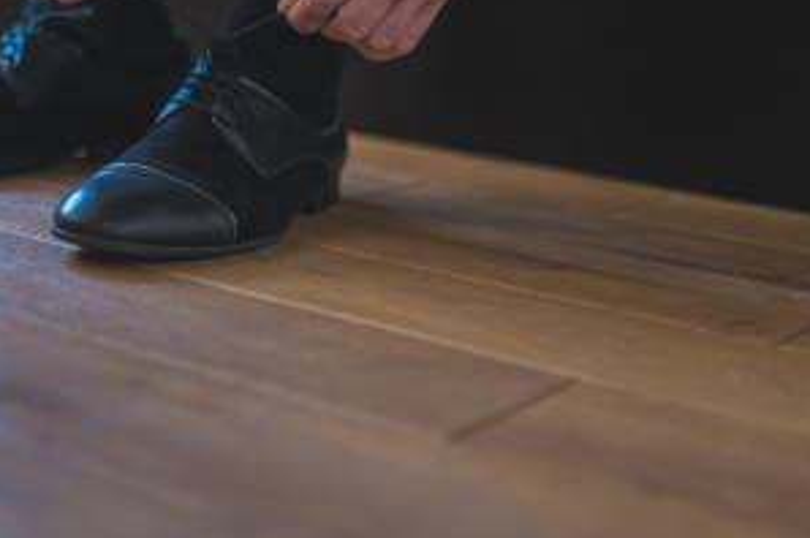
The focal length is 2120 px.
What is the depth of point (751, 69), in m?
1.56
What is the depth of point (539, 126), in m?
1.69
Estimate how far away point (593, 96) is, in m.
1.65
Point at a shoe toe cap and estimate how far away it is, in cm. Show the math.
Pixel: (145, 213)
Edge pixels: (58, 207), (237, 224)
Span in the image = √((237 − 58)² + (224 − 207)²) = 180 px
Physical span ≈ 10.8 cm
Depth = focal length × physical span ÷ span in the image = 2120 × 10.8 ÷ 180 = 127.2 cm
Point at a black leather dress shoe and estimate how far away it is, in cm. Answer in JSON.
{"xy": [20, 107], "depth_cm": 149.1}
